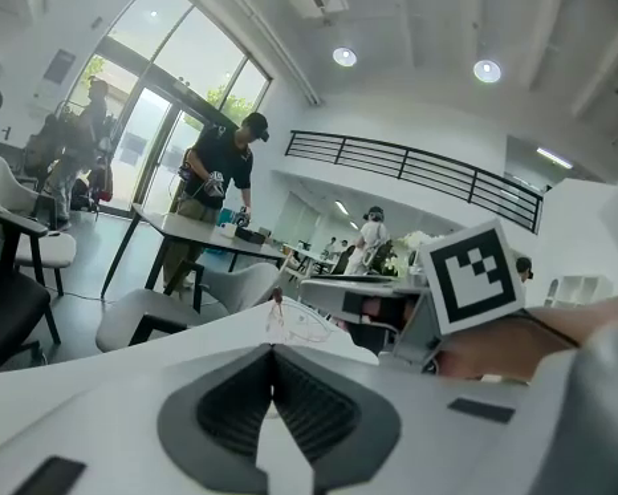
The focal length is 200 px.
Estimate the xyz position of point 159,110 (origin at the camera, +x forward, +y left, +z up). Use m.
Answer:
(2.354, 2.387, 2.351)

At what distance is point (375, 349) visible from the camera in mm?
177

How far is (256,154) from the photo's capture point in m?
4.22

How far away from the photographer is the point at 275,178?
504.9 centimetres

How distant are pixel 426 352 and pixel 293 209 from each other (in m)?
6.33

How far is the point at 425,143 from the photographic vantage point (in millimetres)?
3803

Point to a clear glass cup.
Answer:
(301, 321)

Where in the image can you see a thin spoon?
[273,301]

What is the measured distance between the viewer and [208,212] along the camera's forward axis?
60.29 inches

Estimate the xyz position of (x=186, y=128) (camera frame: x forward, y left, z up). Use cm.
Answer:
(286.8, 214.7, 222.6)

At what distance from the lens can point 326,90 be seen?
182.79 inches

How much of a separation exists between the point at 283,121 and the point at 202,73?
2.25m

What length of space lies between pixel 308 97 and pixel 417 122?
9.043ft

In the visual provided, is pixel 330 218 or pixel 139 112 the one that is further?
pixel 330 218

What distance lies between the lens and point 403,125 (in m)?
3.98

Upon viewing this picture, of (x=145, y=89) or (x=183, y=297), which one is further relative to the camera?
(x=145, y=89)

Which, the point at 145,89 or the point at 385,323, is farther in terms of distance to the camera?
the point at 145,89

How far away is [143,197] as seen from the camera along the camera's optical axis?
2687 mm

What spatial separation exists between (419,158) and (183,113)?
15.258 feet
